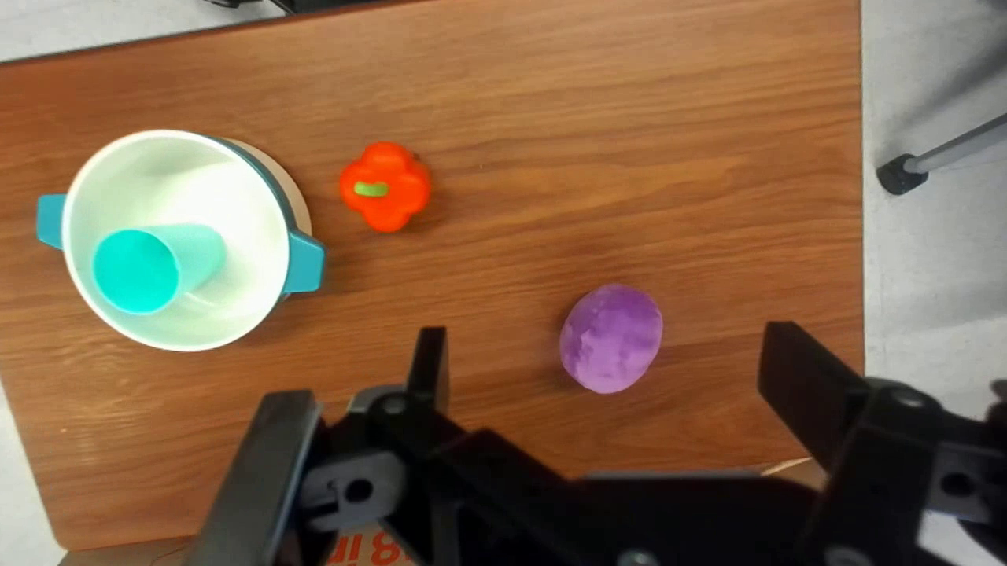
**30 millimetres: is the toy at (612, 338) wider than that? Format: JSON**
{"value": true}

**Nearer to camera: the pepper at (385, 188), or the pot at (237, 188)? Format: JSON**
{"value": "pepper"}

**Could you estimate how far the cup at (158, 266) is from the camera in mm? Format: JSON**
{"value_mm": 317}

